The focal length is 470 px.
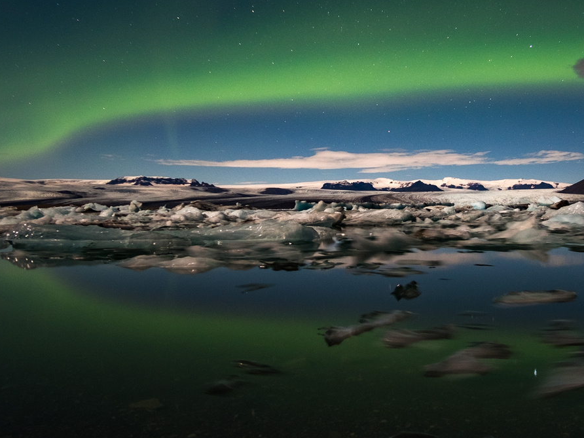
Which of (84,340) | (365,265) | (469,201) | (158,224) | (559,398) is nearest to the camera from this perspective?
(559,398)

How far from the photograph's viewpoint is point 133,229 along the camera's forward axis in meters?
13.9

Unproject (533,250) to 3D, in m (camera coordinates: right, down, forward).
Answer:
(4.85, 0.65, 8.73)

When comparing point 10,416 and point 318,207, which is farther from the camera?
point 318,207

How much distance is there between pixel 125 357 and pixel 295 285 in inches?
106

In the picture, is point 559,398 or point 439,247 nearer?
point 559,398

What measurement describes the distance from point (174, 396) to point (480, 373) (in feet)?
5.20

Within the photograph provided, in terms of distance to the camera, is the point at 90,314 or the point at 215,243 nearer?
the point at 90,314

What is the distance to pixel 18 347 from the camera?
343 cm

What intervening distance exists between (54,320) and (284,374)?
2.43m

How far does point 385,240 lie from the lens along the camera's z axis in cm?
1081

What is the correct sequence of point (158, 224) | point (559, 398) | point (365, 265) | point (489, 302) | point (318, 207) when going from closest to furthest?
point (559, 398)
point (489, 302)
point (365, 265)
point (158, 224)
point (318, 207)

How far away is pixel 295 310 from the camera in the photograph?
435 cm

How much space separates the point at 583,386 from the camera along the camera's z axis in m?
2.17

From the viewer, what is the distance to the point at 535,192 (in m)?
60.3

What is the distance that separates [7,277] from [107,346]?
4217 millimetres

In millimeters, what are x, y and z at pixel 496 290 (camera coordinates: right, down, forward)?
(2255, 795, 4878)

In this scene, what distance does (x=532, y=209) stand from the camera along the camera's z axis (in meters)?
22.4

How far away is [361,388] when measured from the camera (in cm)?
236

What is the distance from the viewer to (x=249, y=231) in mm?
11546

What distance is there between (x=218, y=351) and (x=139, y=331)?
869 millimetres

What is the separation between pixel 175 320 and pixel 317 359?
1.62 metres

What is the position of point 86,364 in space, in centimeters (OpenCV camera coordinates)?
(-116, 84, 298)
